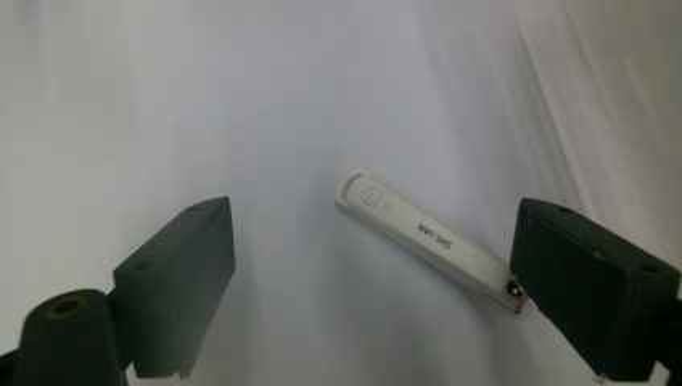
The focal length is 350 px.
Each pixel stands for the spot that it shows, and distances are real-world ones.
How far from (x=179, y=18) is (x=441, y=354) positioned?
0.592ft

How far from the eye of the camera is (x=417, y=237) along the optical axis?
0.12 m

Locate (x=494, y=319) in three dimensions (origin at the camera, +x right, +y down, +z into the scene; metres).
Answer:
(0.052, 0.043, 0.117)

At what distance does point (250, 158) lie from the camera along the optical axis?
0.14 metres

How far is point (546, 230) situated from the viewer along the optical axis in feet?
0.26

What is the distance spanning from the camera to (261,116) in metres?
0.15

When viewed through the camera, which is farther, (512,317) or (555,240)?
(512,317)

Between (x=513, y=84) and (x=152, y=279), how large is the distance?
0.451 feet

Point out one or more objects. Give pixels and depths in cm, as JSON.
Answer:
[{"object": "small white nail clipper", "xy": [430, 240], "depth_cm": 11.5}]

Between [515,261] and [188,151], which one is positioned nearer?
[515,261]

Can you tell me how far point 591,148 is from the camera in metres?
0.13

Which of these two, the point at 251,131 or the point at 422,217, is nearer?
the point at 422,217

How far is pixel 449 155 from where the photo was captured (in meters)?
0.13

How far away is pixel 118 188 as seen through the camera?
14.5 centimetres

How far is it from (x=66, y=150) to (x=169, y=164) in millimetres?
50

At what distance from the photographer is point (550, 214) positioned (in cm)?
7.9

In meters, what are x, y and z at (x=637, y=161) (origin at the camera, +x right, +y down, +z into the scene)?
(0.105, -0.011, 0.123)

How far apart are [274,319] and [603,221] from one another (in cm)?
12.1
